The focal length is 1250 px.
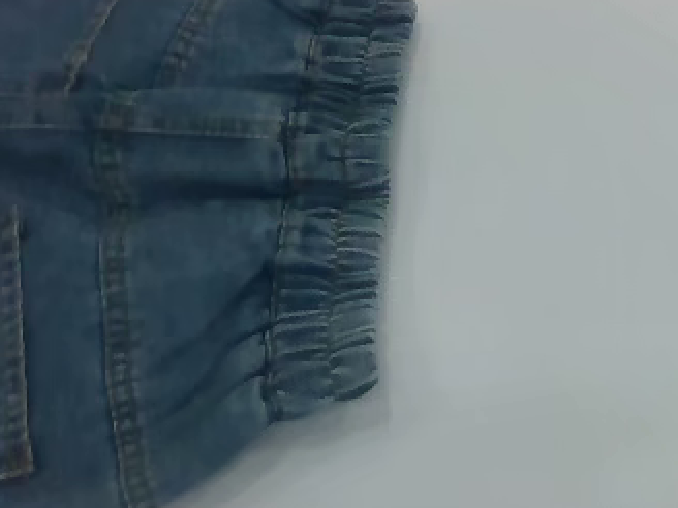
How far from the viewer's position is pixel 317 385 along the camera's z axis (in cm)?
46.0

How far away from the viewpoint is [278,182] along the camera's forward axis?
513mm

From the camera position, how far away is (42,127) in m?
0.537

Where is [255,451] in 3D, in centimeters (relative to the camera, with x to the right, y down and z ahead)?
(-3.0, 7.1, 45.2)

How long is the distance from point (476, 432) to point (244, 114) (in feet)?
0.549

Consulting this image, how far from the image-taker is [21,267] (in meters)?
0.507

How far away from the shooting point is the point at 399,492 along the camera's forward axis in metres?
0.436

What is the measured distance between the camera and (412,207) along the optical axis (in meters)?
0.513

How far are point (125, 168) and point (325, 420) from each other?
14.3cm

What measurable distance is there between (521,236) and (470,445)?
97mm

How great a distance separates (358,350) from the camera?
1.529 feet

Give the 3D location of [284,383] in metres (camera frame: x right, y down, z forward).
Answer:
(-0.020, 0.047, 0.461)

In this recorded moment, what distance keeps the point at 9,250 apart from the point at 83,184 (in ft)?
0.134

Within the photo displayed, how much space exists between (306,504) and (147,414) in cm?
6.8

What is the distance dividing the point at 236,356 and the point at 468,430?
91 mm

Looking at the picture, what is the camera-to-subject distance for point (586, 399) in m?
0.449

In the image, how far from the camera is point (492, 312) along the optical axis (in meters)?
0.477

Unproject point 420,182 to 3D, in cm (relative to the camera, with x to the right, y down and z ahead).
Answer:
(3.4, -3.0, 52.1)
